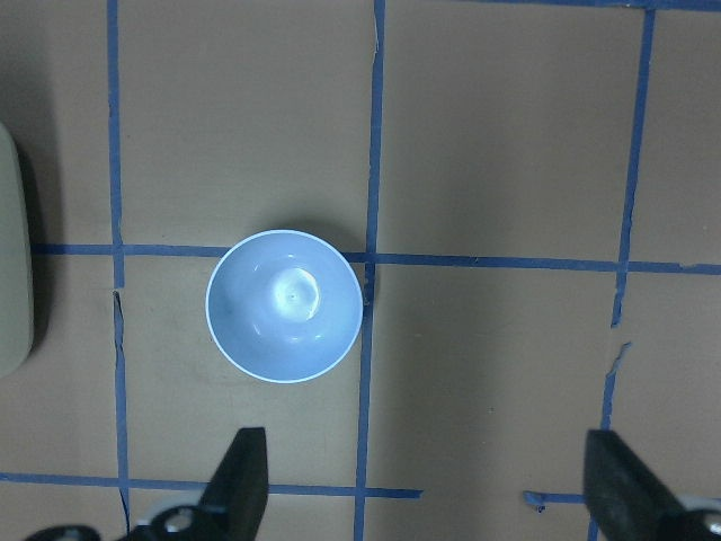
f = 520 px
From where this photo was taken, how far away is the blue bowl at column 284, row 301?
49.6 centimetres
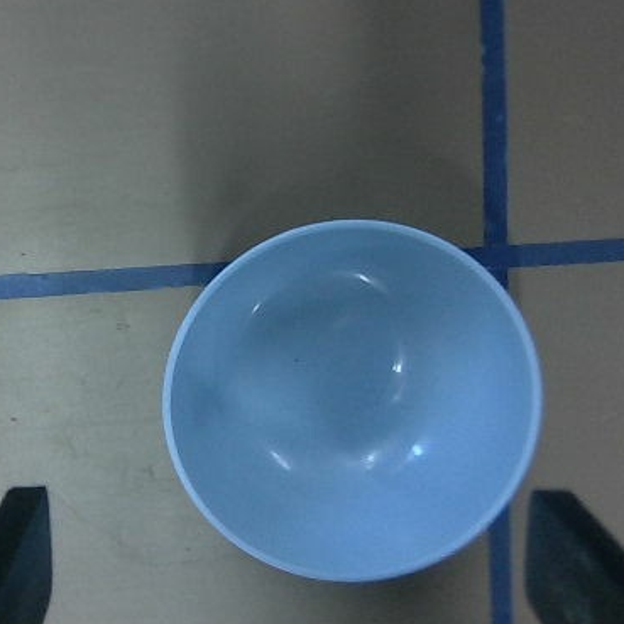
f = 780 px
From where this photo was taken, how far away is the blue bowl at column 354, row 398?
32.6 centimetres
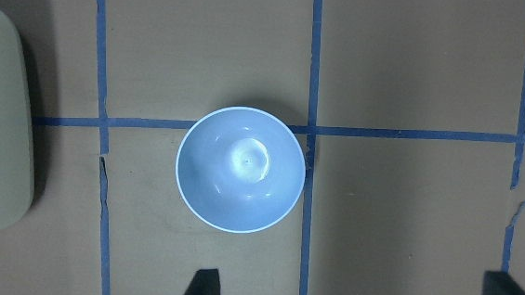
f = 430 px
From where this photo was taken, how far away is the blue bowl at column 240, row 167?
49.6 centimetres
